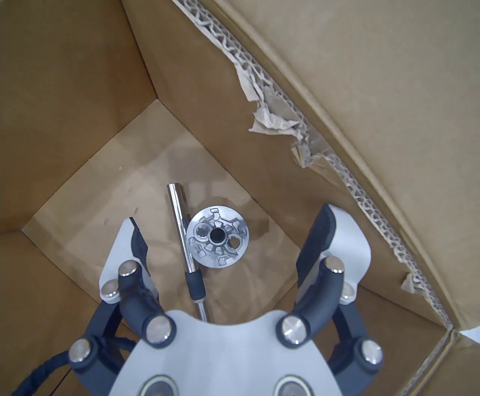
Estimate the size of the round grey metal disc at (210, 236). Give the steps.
Real size ≈ 6.1 cm
Edge pixels: (186, 236), (248, 236)
Apparent size = 248 - 186 = 62 px
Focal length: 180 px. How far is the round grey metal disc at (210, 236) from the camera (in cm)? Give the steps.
Depth = focal length · real size / apparent size = 180 · 6.1 / 62 = 17.7 cm
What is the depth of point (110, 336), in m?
0.07
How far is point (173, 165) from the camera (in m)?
0.21
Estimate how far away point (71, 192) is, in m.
0.19
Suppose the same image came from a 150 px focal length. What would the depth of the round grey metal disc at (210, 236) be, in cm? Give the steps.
Depth = focal length · real size / apparent size = 150 · 6.1 / 62 = 14.8 cm
